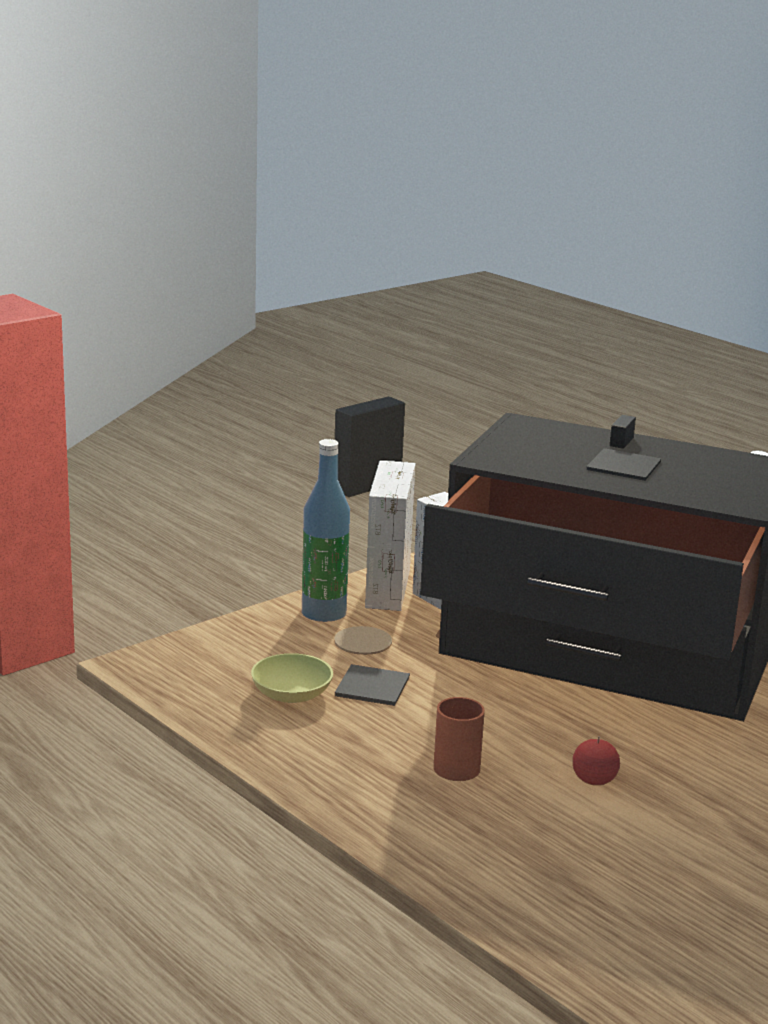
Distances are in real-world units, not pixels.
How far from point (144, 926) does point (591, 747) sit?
153.6cm

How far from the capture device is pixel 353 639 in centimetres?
253.4

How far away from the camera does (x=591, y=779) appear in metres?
2.14

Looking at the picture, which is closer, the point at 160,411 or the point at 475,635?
the point at 475,635

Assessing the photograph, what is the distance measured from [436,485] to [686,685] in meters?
3.46

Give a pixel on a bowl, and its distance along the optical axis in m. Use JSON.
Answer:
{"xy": [292, 677], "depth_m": 2.403}

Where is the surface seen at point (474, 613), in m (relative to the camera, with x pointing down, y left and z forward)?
(0.158, -0.141, 2.443)

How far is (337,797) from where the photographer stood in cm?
211.2

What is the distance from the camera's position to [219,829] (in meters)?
3.68

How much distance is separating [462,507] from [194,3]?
461.6 centimetres

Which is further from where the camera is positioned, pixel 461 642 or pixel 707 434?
pixel 707 434

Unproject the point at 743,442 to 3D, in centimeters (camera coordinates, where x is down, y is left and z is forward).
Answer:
(-28.1, -145.3, 635.8)

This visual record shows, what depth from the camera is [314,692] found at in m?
2.31

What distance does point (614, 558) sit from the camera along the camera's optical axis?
2174 mm

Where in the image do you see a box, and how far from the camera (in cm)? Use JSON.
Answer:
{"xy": [389, 535], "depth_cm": 259.6}

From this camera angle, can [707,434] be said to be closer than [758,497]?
No

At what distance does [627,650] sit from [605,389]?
467.4 cm

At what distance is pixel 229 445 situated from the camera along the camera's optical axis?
19.965 feet

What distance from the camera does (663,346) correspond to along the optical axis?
299.47 inches
